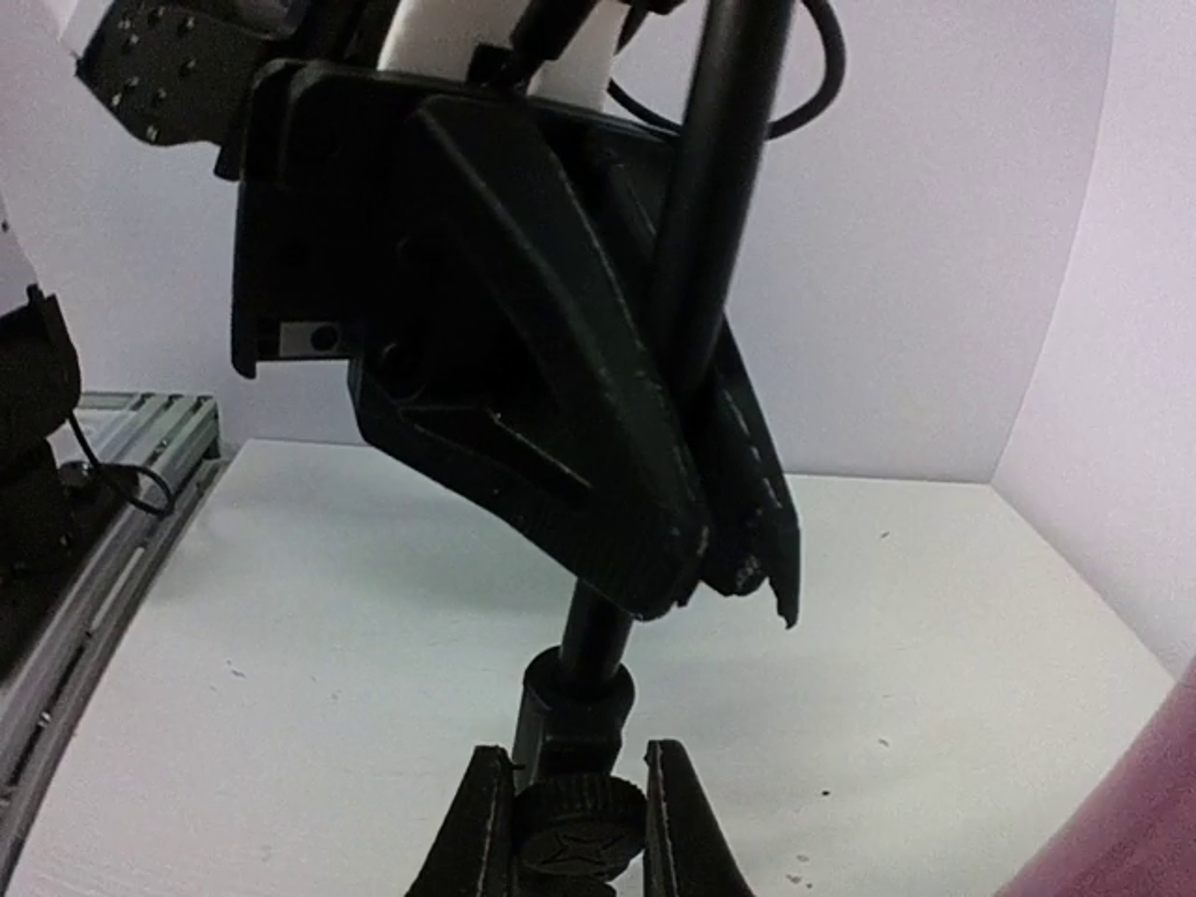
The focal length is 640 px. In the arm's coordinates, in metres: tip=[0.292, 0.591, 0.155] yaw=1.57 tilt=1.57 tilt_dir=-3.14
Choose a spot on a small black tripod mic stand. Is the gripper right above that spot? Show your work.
Small black tripod mic stand: pixel (593, 664)
Where the gripper would land: (580, 777)
Offset right in the image ~ 0.000 m
Offset up in the image ~ 0.011 m
Image right, in the arm's axes = (cos(yaw), sin(yaw)) = (cos(1.57), sin(1.57)) = (0.001, 1.000)
Image up, in the arm's axes = (-sin(yaw), cos(yaw)) = (-1.000, 0.001)
Move = offset right * image right + offset up * image up = 0.000 * (0.001, 1.000) + 0.011 * (-1.000, 0.001) = (-0.011, 0.000) m
New position = tip + move = (0.292, 0.591) + (-0.011, 0.000) = (0.281, 0.591) m
Distance to move = sqrt((-0.011)**2 + 0.000**2) = 0.011 m
Lined up (within 0.02 m)? 0.011 < 0.02, so yes
